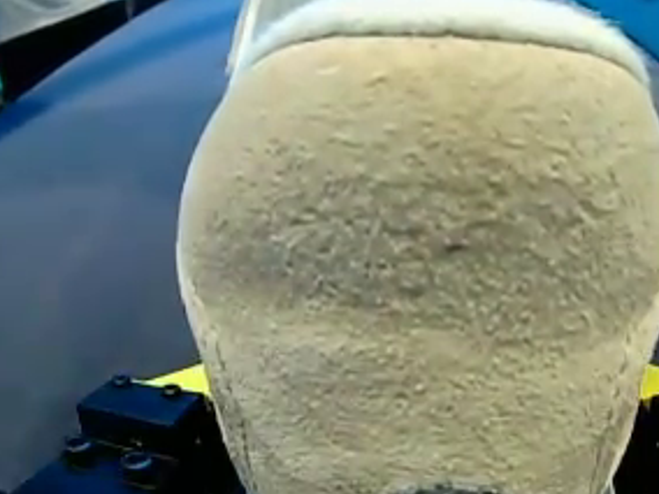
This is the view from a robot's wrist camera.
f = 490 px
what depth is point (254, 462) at Around 7.0 cm
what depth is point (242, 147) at Around 5.7 cm
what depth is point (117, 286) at Around 19.8 cm
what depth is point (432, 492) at Around 5.9 cm
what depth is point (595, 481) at Around 6.1 cm
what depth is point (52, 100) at Around 41.1 cm
